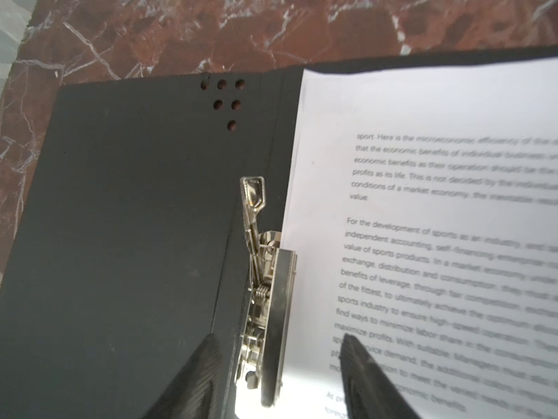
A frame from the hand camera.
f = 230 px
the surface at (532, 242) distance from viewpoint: 11 centimetres
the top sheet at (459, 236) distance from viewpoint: 11 centimetres
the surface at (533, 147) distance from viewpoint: 11 centimetres
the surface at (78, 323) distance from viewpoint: 19 centimetres
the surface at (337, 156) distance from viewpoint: 14 centimetres
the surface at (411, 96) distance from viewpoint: 13 centimetres
